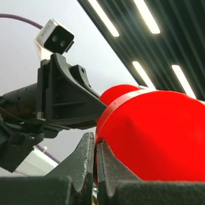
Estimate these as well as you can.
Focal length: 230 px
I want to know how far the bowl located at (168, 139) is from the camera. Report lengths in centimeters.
Looks like 16.6 centimeters.
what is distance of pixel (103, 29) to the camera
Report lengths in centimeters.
I'd say 336.9 centimeters.
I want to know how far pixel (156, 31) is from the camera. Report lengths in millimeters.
It's roughly 2567 millimeters from the lens.
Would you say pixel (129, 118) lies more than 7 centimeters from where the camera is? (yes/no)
yes
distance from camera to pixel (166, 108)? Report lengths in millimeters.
I'd say 157 millimeters.
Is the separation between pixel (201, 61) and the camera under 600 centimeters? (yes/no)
yes
